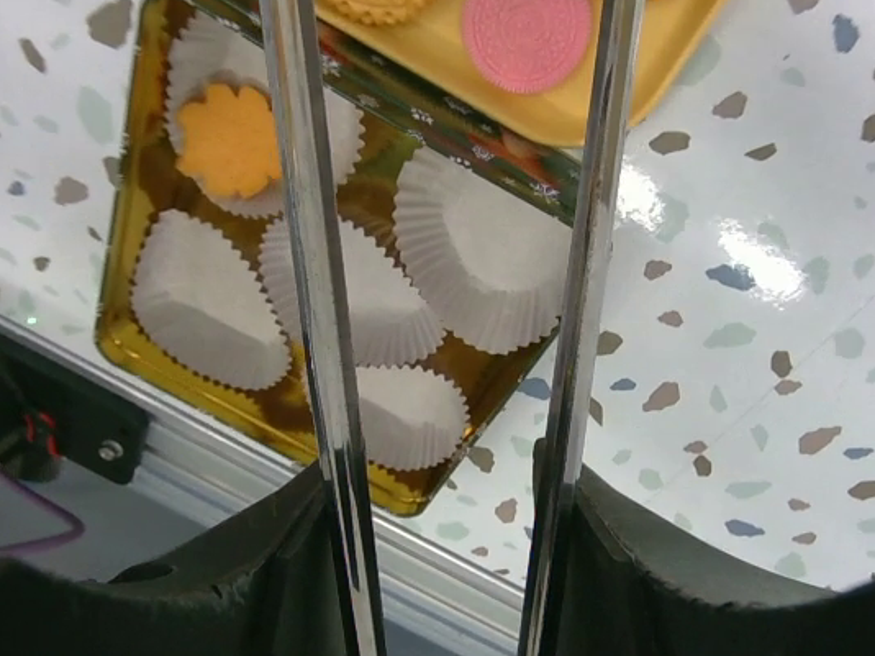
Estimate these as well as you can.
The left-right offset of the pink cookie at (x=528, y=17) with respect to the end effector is 26 mm to the right.
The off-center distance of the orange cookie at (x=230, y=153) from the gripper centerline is 87 mm to the left.
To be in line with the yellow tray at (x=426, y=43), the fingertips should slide 9 mm to the left.
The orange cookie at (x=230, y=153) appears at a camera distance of 252 mm.
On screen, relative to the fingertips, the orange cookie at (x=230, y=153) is higher.
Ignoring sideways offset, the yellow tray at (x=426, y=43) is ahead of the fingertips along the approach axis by 155 mm.
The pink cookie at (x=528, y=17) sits 214 mm from the camera.
